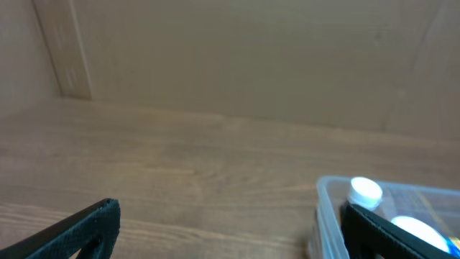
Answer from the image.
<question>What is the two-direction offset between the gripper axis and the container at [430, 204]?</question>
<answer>right 24.7 centimetres, then down 13.7 centimetres</answer>
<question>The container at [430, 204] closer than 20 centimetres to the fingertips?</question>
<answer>no</answer>
